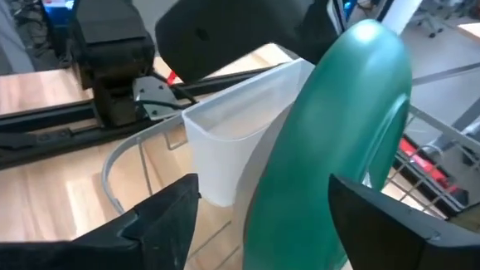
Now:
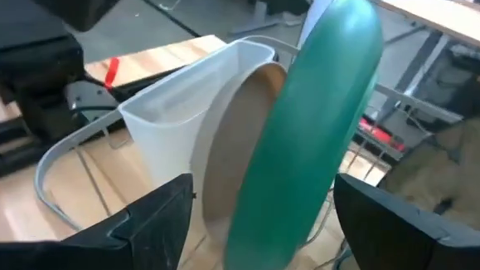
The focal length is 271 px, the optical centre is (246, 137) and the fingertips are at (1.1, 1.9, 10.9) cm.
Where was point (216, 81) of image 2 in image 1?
[274, 97]
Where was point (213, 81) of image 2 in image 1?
[271, 96]
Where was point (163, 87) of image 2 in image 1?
[224, 98]
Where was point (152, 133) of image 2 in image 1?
[208, 144]
